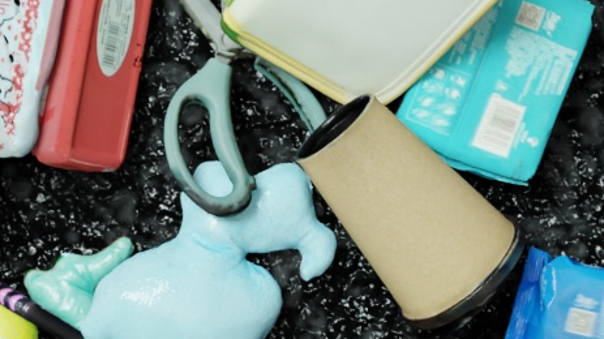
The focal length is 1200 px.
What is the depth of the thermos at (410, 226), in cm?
72.0
